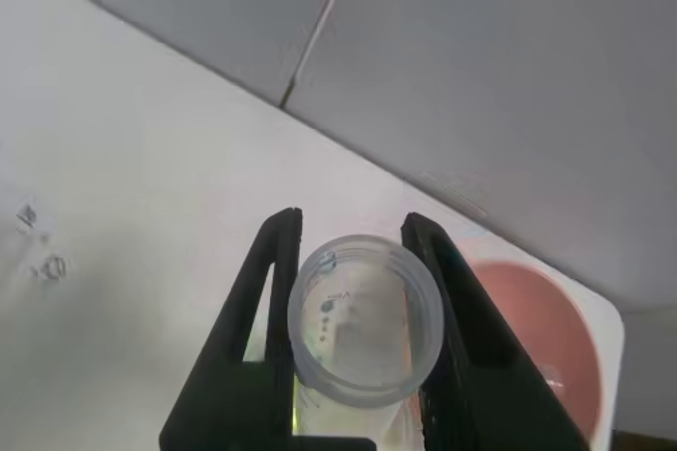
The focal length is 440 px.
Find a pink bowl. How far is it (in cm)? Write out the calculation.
Position in the image: (539, 310)
Opposite edges: (506, 261), (600, 402)
Size in the image = sqrt((600 - 506)^2 + (402 - 261)^2) = 169 px
Actual size: about 11.6 cm
Depth = focal length * actual size / size in the image = 440 * 11.6 / 169 = 30.2 cm
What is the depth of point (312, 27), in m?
0.278
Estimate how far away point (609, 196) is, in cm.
30.5
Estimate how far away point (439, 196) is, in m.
0.385
